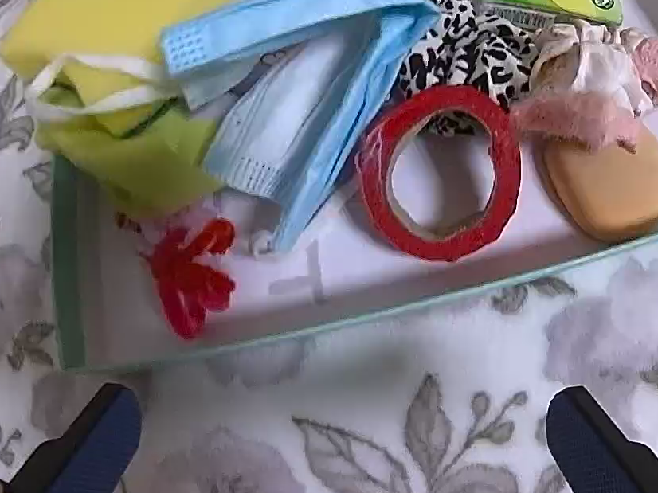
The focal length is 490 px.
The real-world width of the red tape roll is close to 54 millimeters.
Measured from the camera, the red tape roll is 153 millimeters away.
